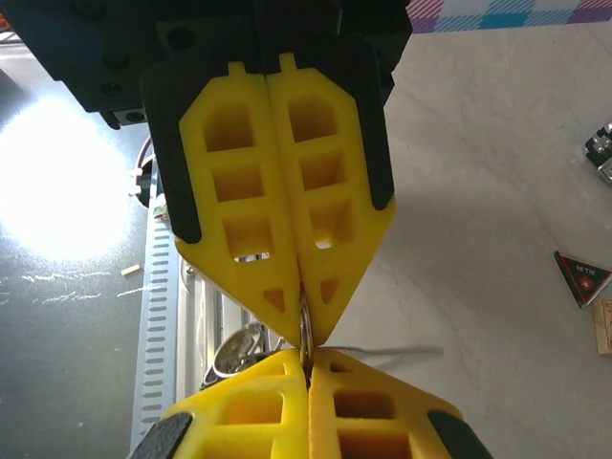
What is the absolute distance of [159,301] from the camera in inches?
16.38

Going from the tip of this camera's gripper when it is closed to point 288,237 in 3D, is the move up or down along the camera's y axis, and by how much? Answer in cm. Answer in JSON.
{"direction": "up", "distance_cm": 3.4}

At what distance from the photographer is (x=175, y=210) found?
7.8 centimetres

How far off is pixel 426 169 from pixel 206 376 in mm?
369

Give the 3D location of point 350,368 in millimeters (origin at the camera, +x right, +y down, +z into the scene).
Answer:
(10, 29, 80)

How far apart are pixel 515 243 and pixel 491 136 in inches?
6.60

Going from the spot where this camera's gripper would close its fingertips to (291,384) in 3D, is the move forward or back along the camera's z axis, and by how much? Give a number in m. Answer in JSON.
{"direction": "back", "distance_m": 0.020}

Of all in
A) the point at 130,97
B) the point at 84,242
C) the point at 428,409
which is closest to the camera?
the point at 428,409

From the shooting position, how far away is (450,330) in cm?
40.6

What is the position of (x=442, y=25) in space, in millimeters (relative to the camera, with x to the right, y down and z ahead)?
(257, -376, 680)

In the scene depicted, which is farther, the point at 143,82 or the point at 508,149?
the point at 508,149

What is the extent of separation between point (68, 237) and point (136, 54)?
1.420 feet

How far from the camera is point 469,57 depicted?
0.60 metres

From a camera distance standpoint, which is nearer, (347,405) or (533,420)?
(347,405)

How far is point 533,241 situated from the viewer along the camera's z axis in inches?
17.94

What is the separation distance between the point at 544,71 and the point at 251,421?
2.345ft

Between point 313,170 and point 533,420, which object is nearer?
point 313,170

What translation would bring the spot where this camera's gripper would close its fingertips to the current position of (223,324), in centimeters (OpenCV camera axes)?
(-8.6, 6.7, 31.4)

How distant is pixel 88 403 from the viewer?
369mm

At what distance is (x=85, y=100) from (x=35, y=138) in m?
0.52

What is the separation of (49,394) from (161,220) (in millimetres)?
213

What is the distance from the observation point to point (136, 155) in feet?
1.65

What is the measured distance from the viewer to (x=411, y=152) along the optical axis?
20.25 inches

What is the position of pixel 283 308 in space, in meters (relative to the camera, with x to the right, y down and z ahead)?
(-0.004, 0.018, 0.085)

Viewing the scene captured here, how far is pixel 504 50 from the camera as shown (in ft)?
2.01

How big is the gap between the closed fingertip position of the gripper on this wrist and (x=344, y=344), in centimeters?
32.1

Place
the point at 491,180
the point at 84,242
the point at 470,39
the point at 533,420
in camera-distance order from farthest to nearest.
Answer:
1. the point at 470,39
2. the point at 491,180
3. the point at 84,242
4. the point at 533,420
